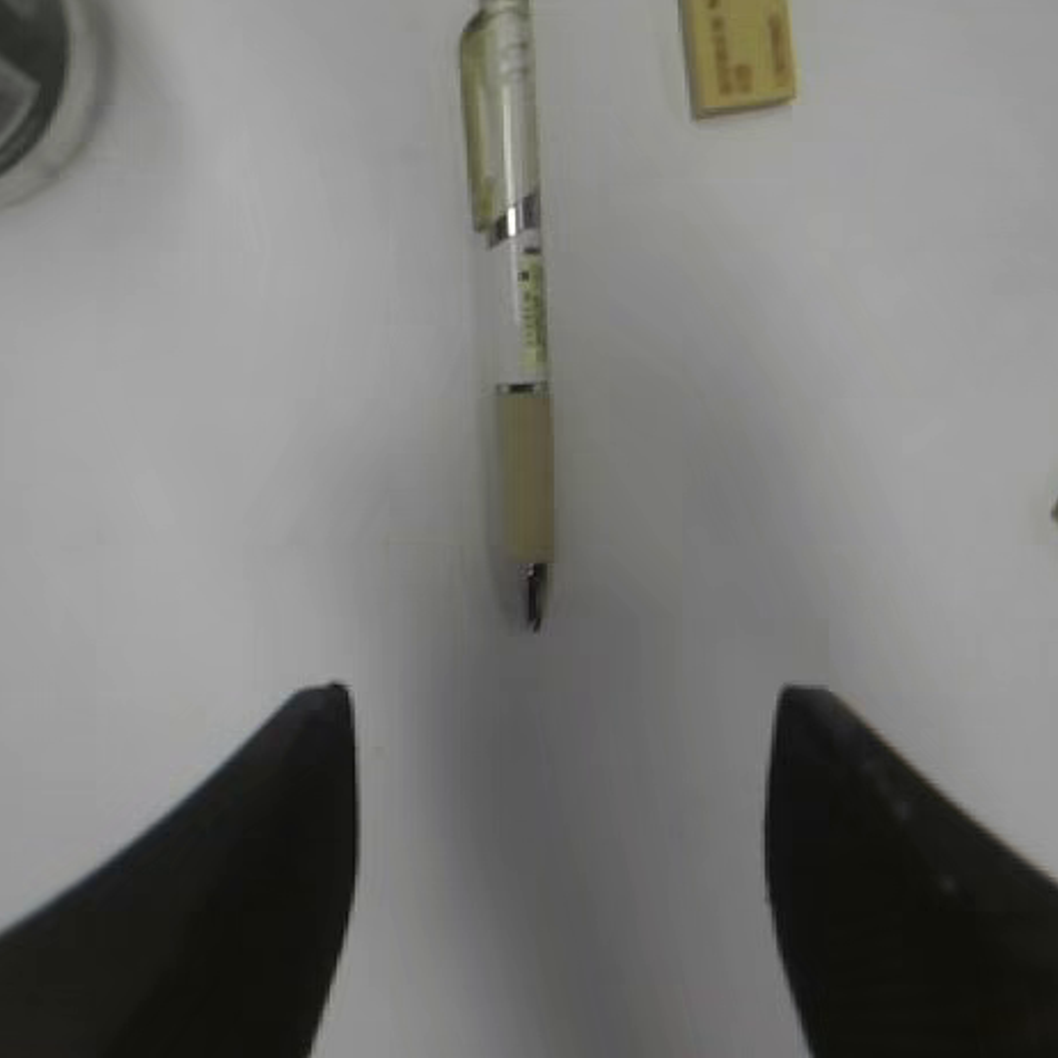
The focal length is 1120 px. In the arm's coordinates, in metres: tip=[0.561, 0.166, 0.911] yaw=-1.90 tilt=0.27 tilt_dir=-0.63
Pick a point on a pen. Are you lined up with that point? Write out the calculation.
Pen: at (498, 62)
Where the gripper would land: (500, 547)
Error right in the image ≈ 0.000 m
Error up in the image ≈ 0.103 m
Image right, in the arm's axes = (cos(yaw), sin(yaw)) = (cos(-1.90), sin(-1.90)) = (-0.323, -0.946)
Image up, in the arm's axes = (-sin(yaw), cos(yaw)) = (0.946, -0.323)
Move = error right × image right + error up × image up = 0.000 × (-0.323, -0.946) + 0.103 × (0.946, -0.323) = (0.097, -0.033) m
New position = tip + move = (0.561, 0.166) + (0.097, -0.033) = (0.658, 0.133) m
Distance to move = √(0.097² + (-0.033)²) = 0.102 m
Lined up (within 0.02 m)? 0.102 ≥ 0.02, so no
